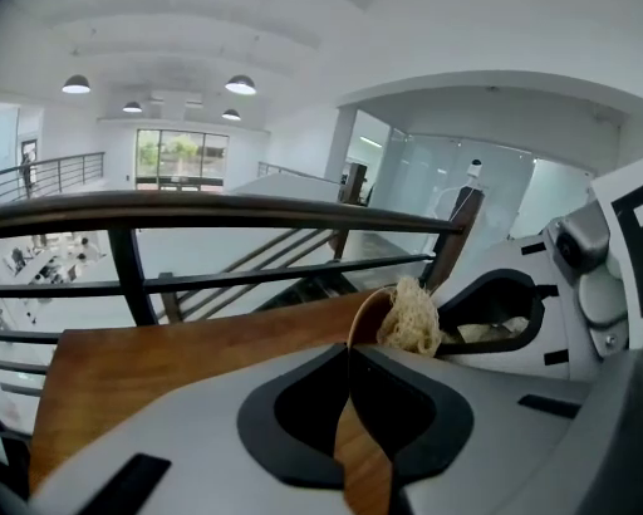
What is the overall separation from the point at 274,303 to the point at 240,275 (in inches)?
80.03

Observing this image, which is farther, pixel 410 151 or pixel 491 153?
pixel 410 151

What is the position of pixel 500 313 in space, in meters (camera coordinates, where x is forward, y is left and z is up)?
(0.101, -0.130, -0.044)

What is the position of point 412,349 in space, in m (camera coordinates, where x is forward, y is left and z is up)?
(0.101, -0.054, -0.058)

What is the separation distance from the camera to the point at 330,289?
2.265 m

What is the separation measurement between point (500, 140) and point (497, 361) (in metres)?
3.629

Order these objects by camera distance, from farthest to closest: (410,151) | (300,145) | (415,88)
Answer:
(300,145) > (410,151) > (415,88)

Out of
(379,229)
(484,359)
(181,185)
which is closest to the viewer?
(484,359)

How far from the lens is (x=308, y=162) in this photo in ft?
11.586

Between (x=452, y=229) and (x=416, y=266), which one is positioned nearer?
(x=452, y=229)

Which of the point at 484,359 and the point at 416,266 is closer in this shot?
the point at 484,359

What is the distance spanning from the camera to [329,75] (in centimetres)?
228.4

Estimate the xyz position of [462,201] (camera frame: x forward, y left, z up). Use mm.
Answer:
(1055, -967, 386)

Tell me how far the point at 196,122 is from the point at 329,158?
550.2 centimetres

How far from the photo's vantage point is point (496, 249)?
0.096 m

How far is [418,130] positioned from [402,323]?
429.8cm

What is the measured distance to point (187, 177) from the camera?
5805 millimetres

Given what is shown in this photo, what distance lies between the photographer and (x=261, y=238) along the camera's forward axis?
2091 mm

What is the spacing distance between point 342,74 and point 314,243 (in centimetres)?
247.5

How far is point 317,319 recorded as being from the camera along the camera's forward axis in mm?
528

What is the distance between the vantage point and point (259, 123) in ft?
17.737

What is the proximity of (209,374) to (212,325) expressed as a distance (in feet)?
0.435

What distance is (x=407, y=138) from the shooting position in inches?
132.72
